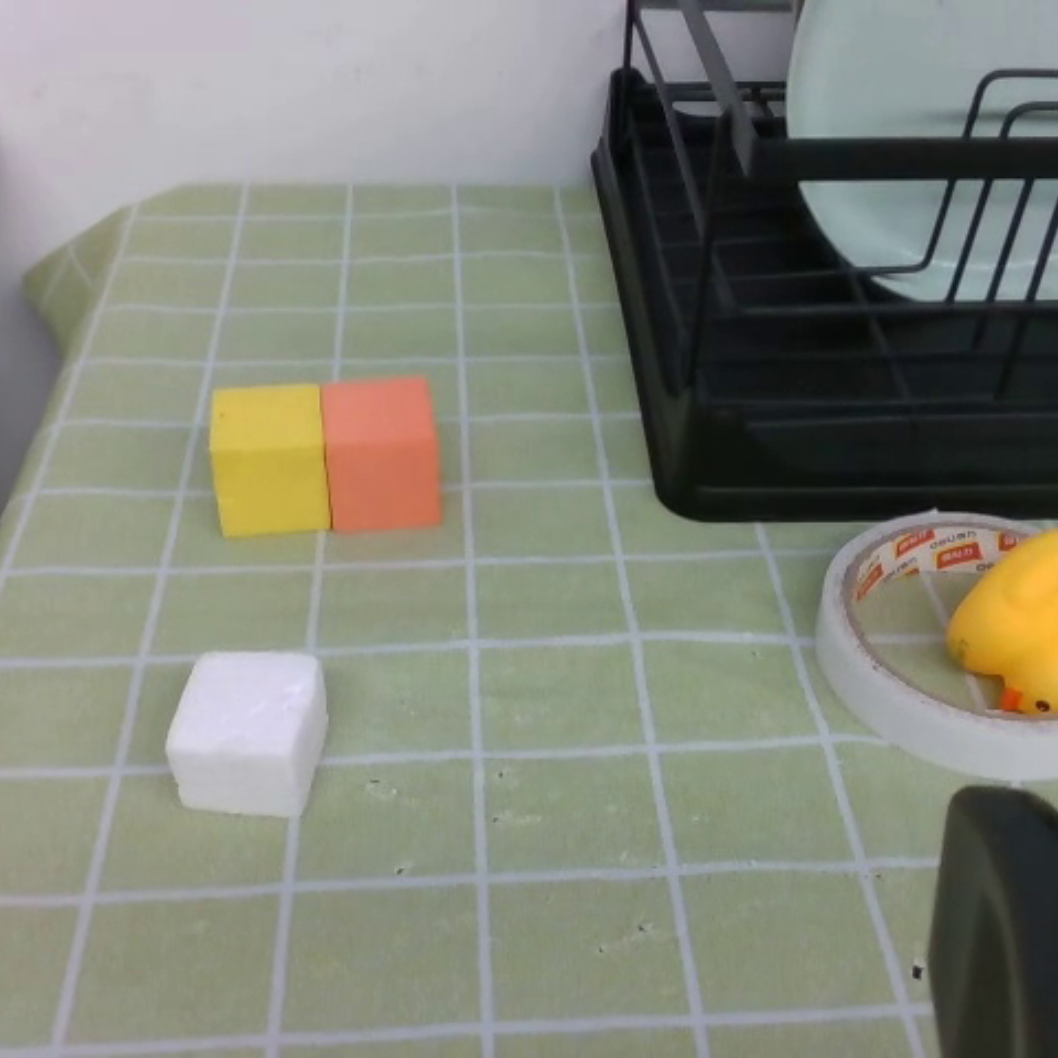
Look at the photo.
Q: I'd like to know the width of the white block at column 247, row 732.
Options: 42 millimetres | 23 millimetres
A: 42 millimetres
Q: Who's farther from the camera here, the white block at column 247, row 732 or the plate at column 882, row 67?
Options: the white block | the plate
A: the plate
